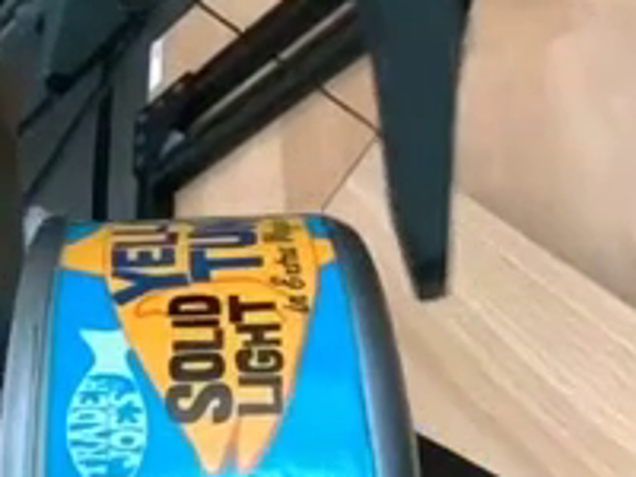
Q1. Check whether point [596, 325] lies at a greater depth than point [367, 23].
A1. Yes.

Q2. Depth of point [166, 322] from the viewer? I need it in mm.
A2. 87 mm.

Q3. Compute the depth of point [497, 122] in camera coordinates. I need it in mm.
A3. 528 mm.

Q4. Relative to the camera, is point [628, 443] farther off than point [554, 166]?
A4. No.

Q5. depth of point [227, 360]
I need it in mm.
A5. 85 mm.

